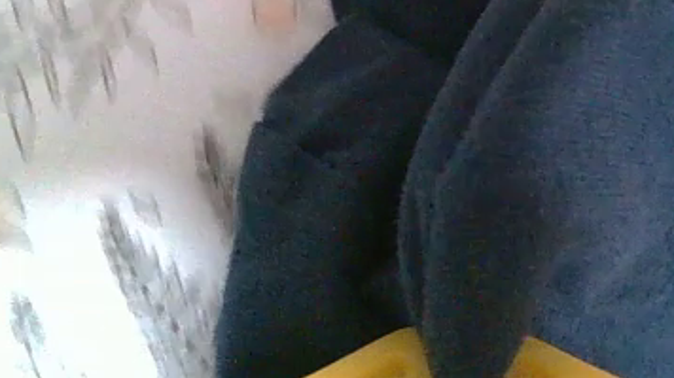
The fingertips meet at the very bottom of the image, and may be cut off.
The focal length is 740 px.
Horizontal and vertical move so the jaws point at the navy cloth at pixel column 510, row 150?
6 mm to the right, then 27 mm up
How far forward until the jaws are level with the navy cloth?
9 mm
